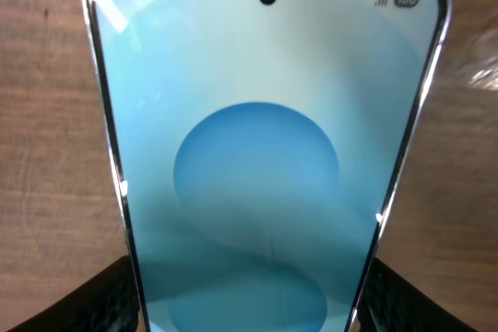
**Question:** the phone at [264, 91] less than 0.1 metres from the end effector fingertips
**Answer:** Yes

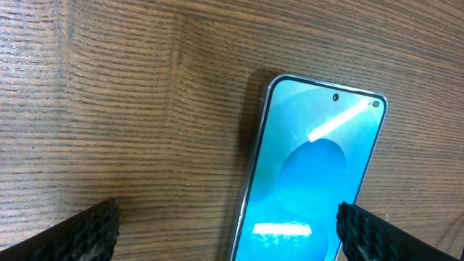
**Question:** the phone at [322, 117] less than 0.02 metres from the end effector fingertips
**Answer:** No

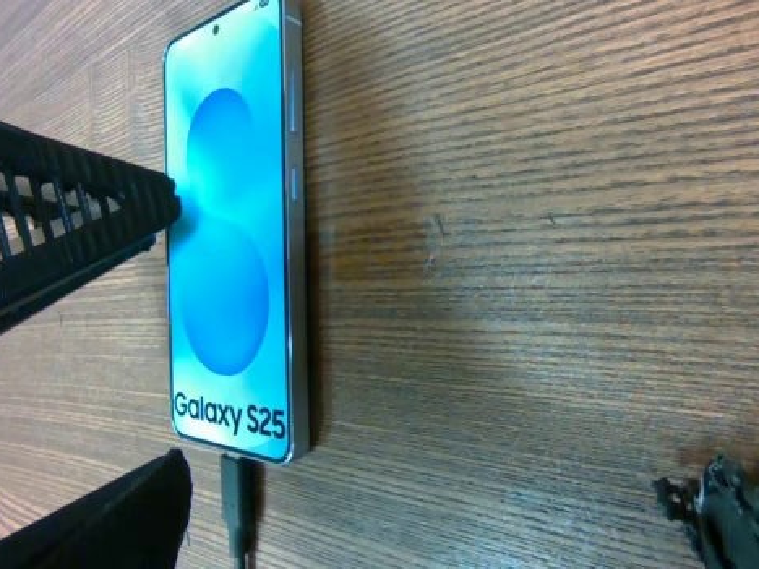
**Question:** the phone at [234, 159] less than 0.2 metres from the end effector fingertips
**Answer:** Yes

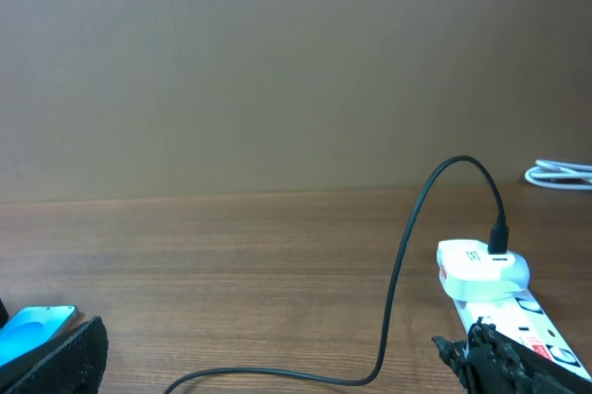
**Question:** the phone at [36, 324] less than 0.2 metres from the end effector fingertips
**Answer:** No

